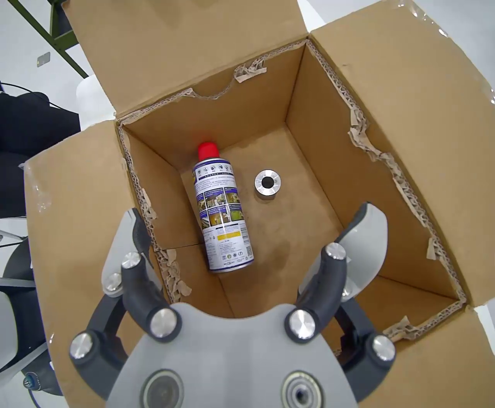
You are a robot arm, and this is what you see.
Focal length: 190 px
narrower than 4 centimetres, the spray can at (222, 210)? Write 1 for yes and 0 for no.
Answer:
0
Along whichever side is longest, how long is the spray can at (222, 210)? No need to be exact. Don't use digits.
Answer:
nineteen centimetres
